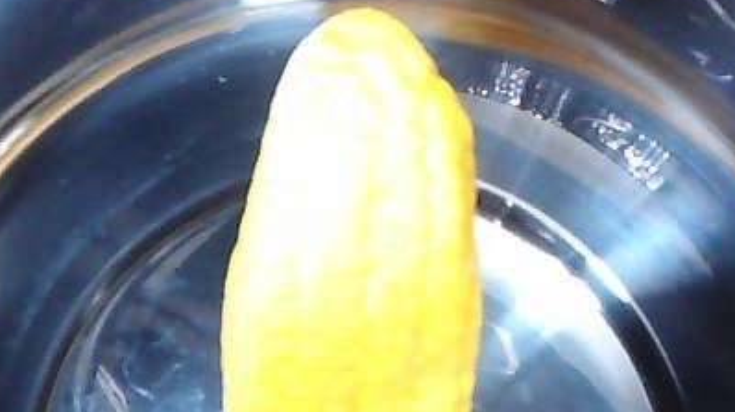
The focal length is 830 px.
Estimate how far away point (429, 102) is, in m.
0.12
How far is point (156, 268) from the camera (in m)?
0.18
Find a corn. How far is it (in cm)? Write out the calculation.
Pixel: (348, 355)
Opposite edges: (222, 370), (473, 385)
Size in pixels = sqrt((473 - 222)**2 + (385 - 370)**2) = 251 px
Physical size ~ 3.8 cm
Distance from the camera = focal length * physical size / size in pixels = 830 * 3.8 / 251 = 12.6 cm
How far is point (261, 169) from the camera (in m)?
0.13
